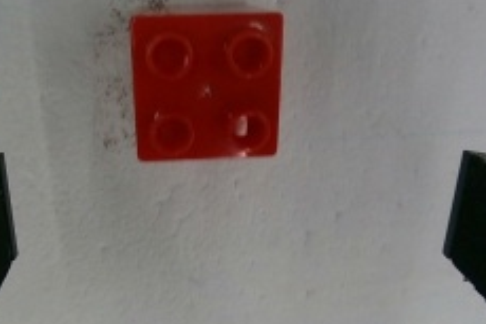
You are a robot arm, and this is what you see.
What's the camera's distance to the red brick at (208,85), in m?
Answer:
0.117
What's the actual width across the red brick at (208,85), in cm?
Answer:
3.7
